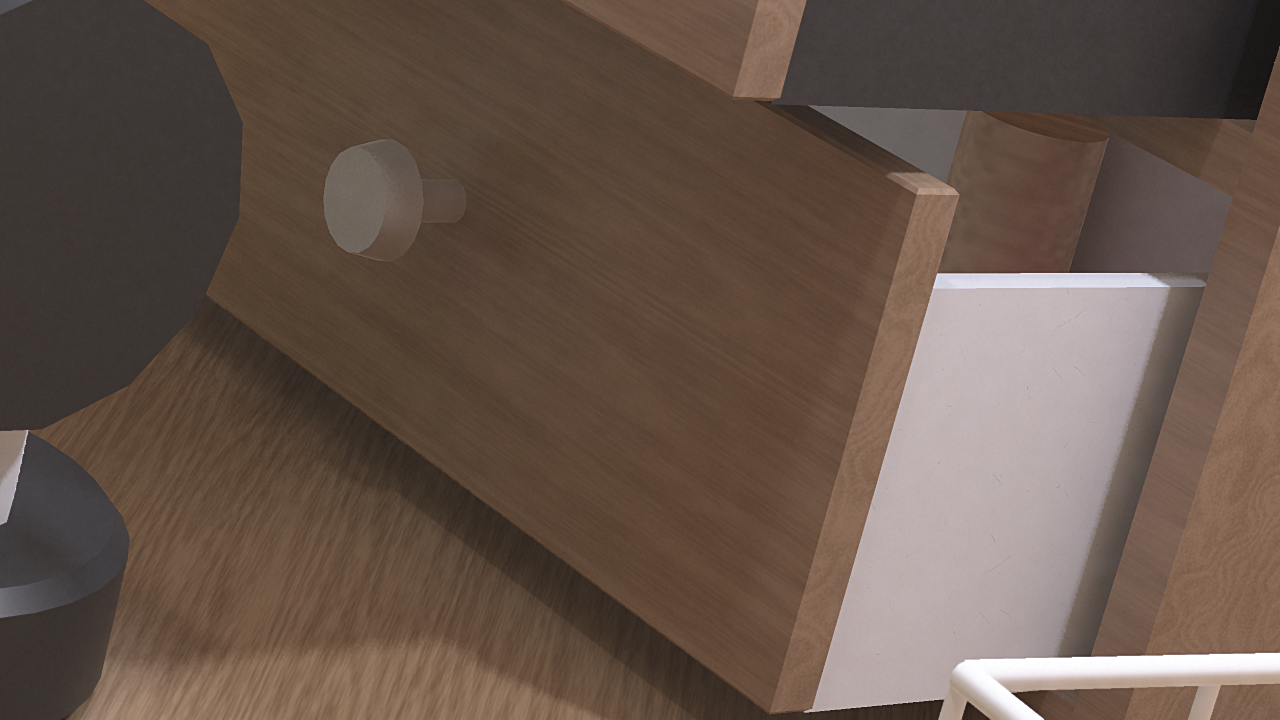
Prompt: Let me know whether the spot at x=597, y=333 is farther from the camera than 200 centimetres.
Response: No

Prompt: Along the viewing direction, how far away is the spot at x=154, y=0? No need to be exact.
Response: 103 centimetres

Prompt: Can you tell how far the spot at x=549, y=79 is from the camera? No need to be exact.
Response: 91 centimetres

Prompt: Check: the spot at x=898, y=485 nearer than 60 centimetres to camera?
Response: No

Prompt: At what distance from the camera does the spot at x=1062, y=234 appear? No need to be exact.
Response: 103 centimetres

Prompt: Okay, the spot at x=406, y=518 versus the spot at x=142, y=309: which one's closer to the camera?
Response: The spot at x=142, y=309

